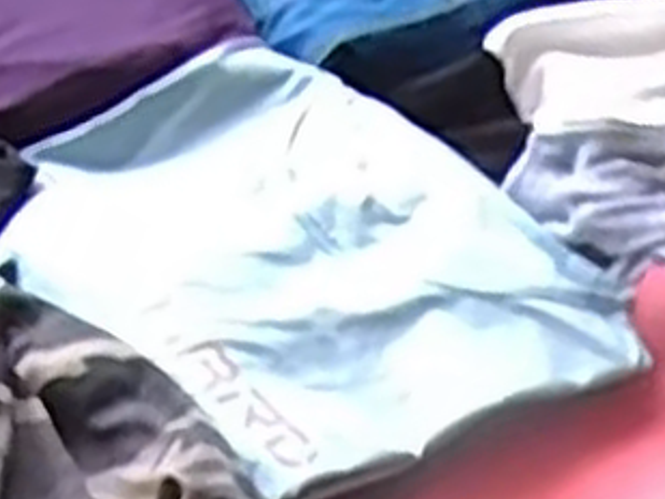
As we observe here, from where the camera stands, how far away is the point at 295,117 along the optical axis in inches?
32.53

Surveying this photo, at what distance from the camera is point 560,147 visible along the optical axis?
0.81 metres

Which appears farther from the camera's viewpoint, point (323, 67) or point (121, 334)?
point (323, 67)

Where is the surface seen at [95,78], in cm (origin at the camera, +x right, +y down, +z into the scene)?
(-12.9, -9.3, 82.1)

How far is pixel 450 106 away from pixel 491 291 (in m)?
0.18

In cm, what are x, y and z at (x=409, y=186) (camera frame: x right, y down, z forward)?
(4.0, -3.3, 80.2)

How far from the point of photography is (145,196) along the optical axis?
0.78 m

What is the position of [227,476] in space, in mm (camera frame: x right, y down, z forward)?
(-43, 92, 626)

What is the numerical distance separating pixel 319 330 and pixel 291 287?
0.104ft

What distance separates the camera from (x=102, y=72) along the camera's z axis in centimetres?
82.4

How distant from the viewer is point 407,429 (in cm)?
69.3

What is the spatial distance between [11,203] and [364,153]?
0.19m

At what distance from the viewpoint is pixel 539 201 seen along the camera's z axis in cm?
81.3

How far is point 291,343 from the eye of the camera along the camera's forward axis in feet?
2.33

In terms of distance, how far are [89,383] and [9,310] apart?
0.06 m

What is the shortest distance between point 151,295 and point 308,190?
4.45 inches

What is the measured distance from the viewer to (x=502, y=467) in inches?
27.71

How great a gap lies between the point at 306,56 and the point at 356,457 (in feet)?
0.94

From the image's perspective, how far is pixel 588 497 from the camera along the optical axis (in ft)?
2.31
